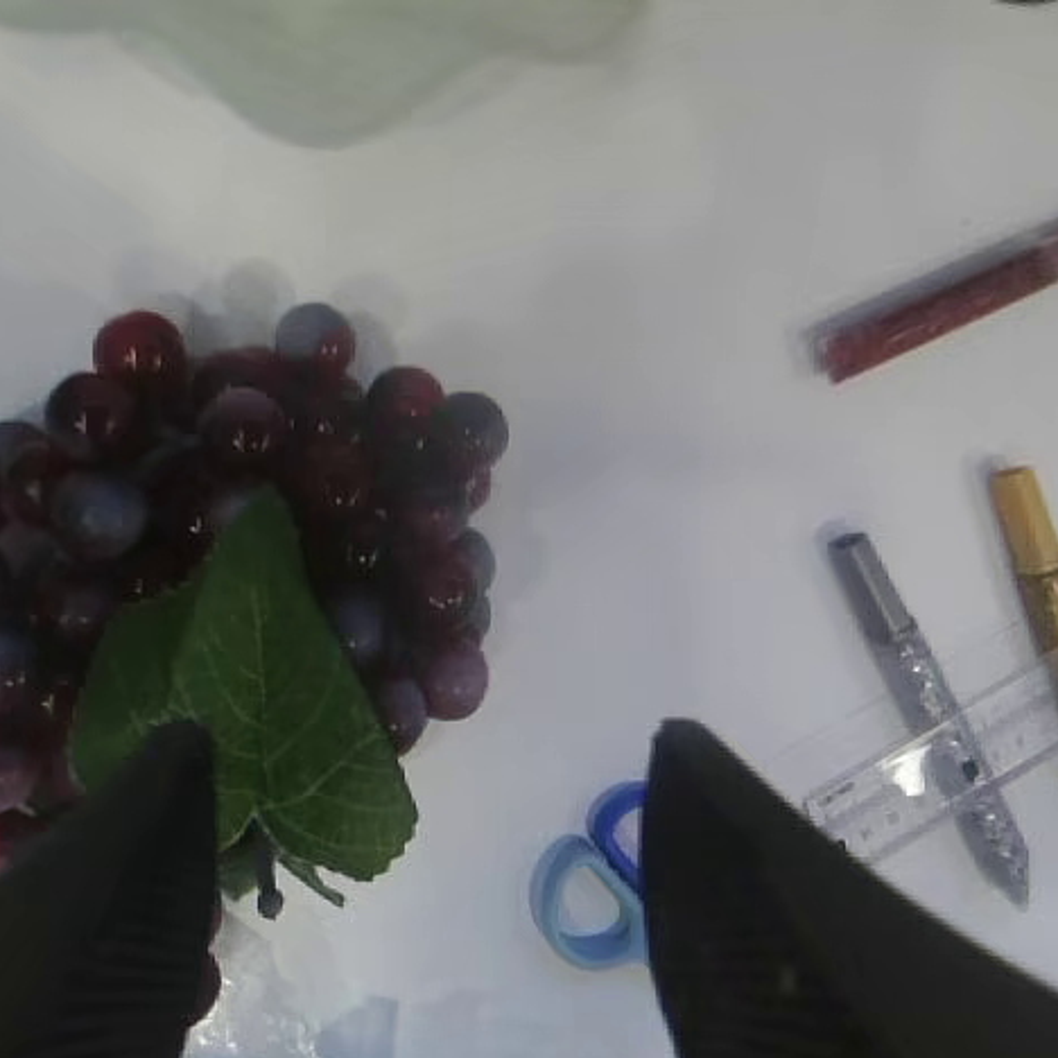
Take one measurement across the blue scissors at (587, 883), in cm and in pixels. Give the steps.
True size ≈ 4.1 cm
Edges: (587, 812), (587, 968)
Size in the image = 968 − 812 = 156 px
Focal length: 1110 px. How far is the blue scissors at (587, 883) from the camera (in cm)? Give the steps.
Depth = focal length × true size ÷ size in the image = 1110 × 4.1 ÷ 156 = 29.2 cm
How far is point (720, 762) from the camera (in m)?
0.107
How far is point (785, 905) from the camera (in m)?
0.083
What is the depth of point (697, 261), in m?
0.307
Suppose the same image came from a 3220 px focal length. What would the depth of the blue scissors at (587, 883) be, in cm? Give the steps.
Depth = focal length × true size ÷ size in the image = 3220 × 4.1 ÷ 156 = 84.6 cm
